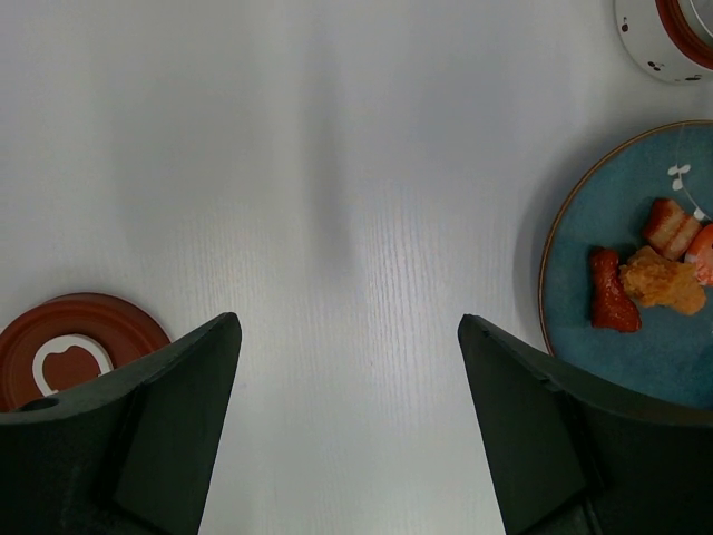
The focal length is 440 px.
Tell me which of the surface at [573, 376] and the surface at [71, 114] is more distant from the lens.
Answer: The farther one is the surface at [71, 114].
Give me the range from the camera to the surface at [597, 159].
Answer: The camera is 30.6 cm from the surface at [597, 159].
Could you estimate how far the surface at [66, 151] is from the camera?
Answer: The surface at [66, 151] sits about 27.4 cm away.
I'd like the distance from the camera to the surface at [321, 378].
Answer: I'd estimate 31.2 cm.
